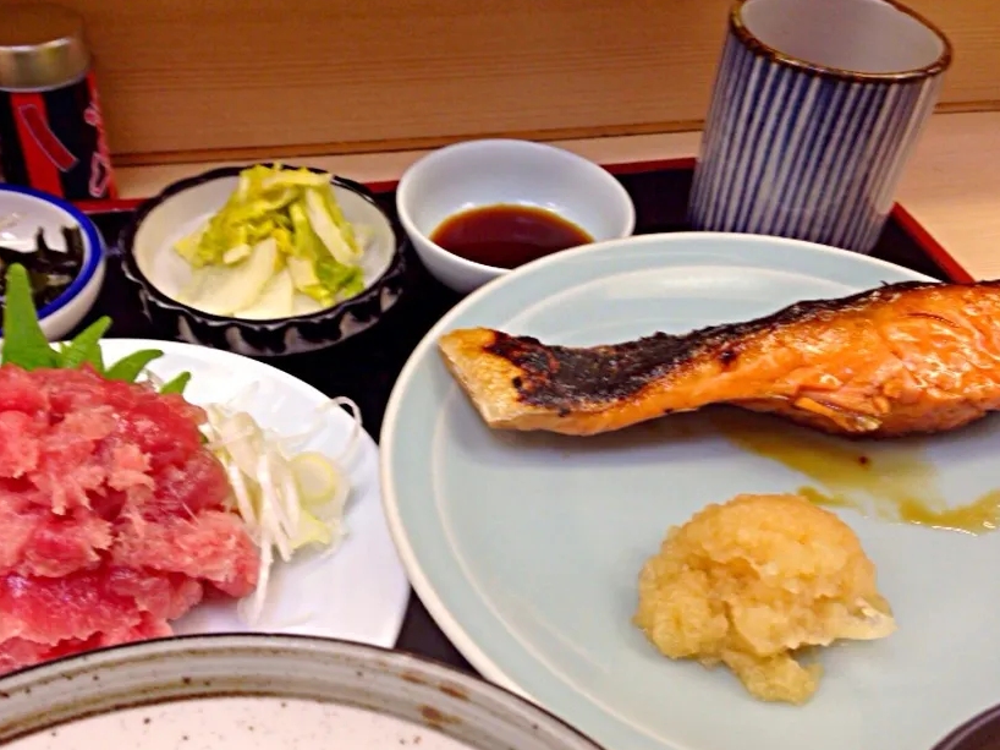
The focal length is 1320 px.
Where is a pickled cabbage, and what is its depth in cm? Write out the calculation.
Position in the image: (285, 241)
Opposite edges: (180, 293), (349, 224)
Apparent size = sqrt((349 - 180)^2 + (293 - 224)^2) = 183 px
Real size: about 6.5 cm
Depth = focal length * real size / apparent size = 1320 * 6.5 / 183 = 46.9 cm
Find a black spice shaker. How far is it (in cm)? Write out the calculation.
Position in the image: (42, 100)
Opposite edges: (12, 5), (78, 198)
Apparent size = sqrt((78 - 12)^2 + (198 - 5)^2) = 204 px
Real size: about 7.2 cm
Depth = focal length * real size / apparent size = 1320 * 7.2 / 204 = 46.6 cm
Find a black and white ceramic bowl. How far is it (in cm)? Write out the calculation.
Position in the image: (247, 332)
Opposite edges: (122, 256), (401, 288)
Apparent size = sqrt((401 - 122)^2 + (288 - 256)^2) = 281 px
Real size: about 9.7 cm
Depth = focal length * real size / apparent size = 1320 * 9.7 / 281 = 45.6 cm
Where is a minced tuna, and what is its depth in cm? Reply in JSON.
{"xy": [73, 518], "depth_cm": 36.0}
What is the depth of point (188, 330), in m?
0.44
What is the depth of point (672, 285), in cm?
45.1
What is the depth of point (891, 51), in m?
0.47
